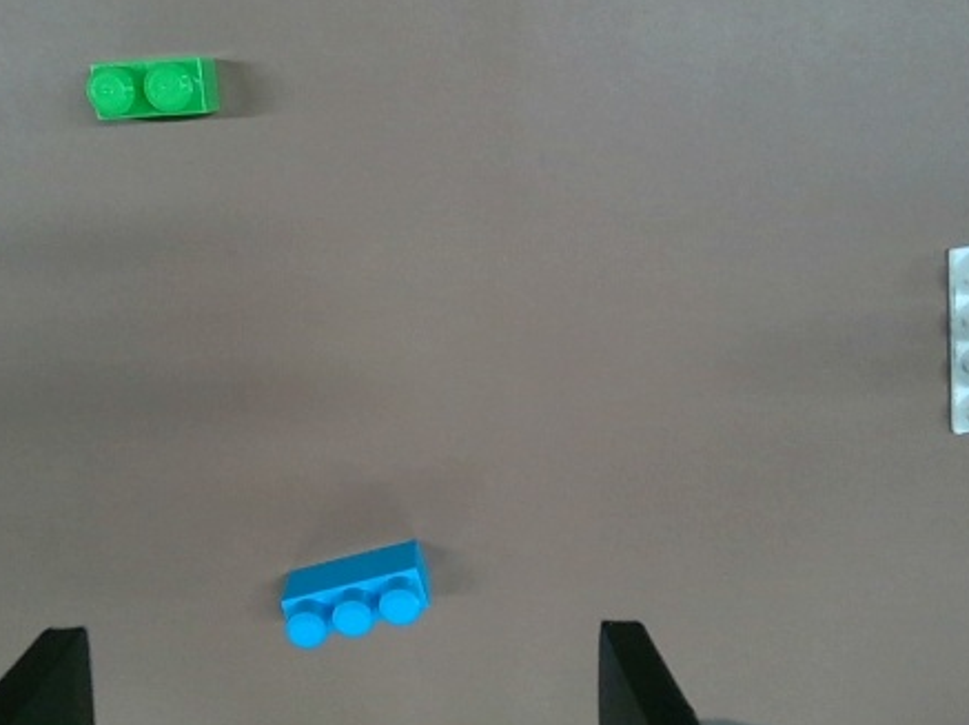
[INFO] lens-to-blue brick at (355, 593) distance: 57 cm
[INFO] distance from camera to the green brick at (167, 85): 47 cm
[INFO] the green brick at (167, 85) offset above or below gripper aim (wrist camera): 16 cm up
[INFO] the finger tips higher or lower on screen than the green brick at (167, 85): lower
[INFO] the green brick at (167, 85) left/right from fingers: 12 cm left
